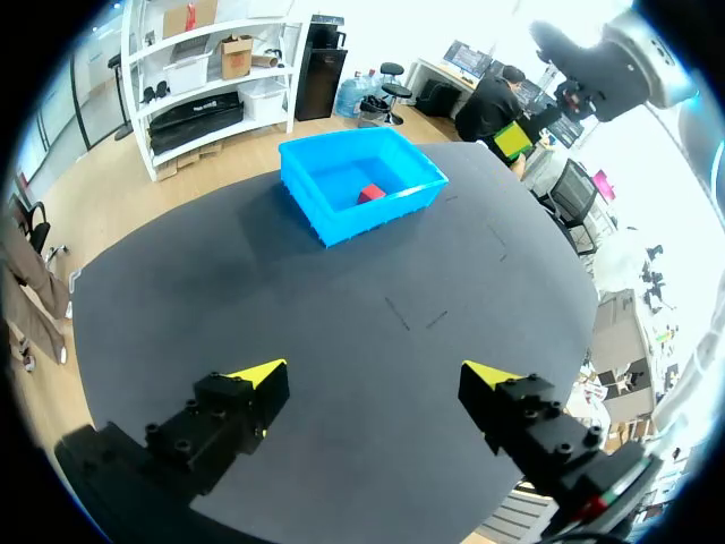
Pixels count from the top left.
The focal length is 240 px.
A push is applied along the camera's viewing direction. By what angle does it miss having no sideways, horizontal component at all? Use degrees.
31
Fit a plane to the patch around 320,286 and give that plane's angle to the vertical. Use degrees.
90
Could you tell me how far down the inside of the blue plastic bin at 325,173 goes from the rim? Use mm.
67
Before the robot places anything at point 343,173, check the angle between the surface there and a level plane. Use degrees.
4
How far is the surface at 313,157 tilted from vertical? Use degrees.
5
